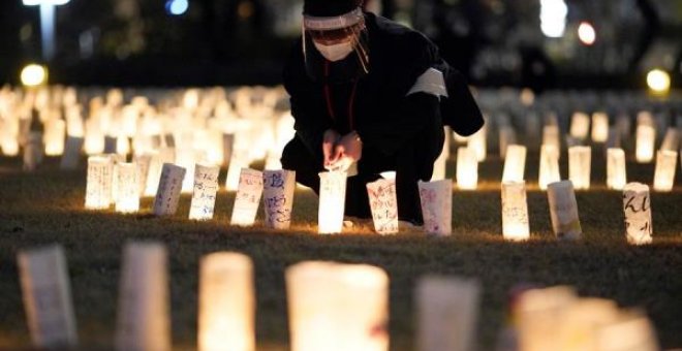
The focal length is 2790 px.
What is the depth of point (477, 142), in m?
24.76
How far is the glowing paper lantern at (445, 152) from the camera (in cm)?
1920.6
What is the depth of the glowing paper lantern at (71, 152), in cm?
2152.6
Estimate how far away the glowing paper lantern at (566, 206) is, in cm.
1379.1
